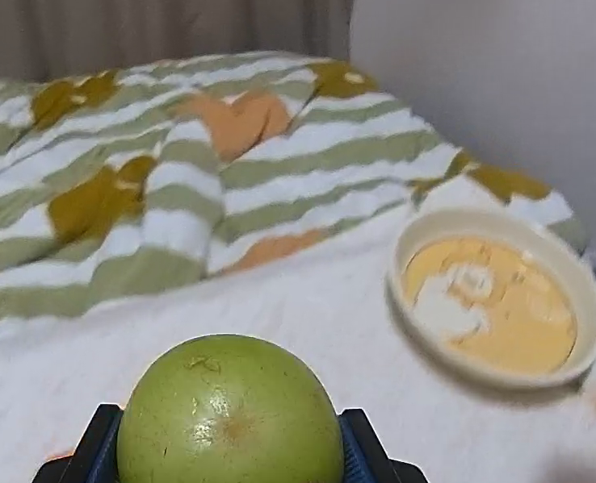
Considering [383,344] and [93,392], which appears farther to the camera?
[383,344]

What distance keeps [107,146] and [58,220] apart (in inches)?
9.41

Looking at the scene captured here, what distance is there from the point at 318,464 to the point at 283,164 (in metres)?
0.833

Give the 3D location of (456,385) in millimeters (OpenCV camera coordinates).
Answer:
(119, 102, 342)

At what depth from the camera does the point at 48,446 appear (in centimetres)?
27.3

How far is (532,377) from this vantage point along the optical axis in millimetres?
311

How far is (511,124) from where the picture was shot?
39.66 inches

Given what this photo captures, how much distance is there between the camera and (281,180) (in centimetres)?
86.5

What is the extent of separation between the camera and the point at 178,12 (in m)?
1.302

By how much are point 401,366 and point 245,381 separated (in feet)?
0.926

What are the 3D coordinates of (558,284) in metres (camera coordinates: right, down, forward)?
(0.246, 0.034, 0.422)

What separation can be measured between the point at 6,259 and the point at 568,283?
2.333 feet

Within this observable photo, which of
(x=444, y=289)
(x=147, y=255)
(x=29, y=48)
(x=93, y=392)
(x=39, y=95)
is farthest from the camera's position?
(x=29, y=48)

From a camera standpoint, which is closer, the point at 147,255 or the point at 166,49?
the point at 147,255

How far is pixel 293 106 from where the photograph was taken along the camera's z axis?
3.373ft

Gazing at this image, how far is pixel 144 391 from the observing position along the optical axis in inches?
3.58

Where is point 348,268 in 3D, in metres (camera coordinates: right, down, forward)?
(0.043, 0.023, 0.426)

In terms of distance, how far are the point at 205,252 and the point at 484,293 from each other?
1.239ft

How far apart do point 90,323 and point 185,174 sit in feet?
1.371

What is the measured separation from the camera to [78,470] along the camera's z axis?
7.9 cm

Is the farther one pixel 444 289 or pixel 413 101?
pixel 413 101

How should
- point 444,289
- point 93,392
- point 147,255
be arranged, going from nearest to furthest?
point 93,392
point 444,289
point 147,255

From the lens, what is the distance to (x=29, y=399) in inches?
11.69
